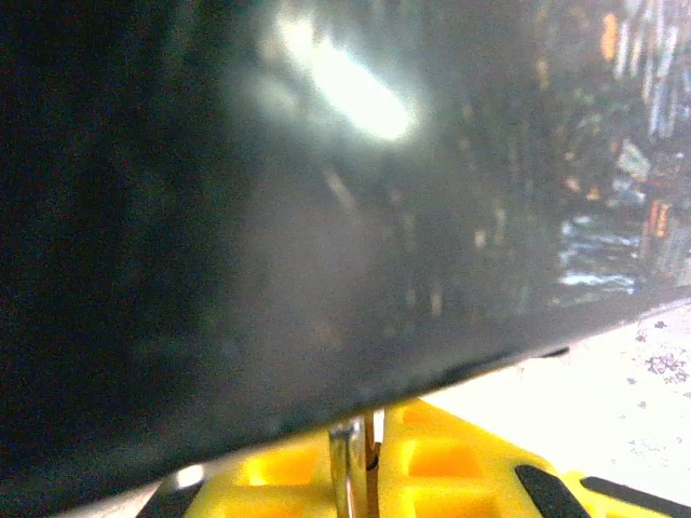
At what distance from the camera does point [601, 430] appear? Tell me briefly.
Close to 47.9cm.
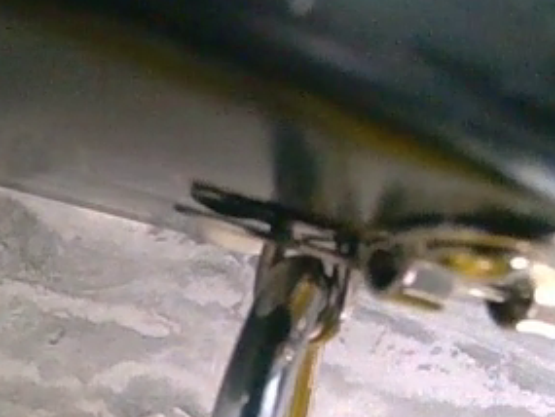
At what distance from the camera does point [16, 227] appear? Tell me briefly.
Close to 9.9cm.
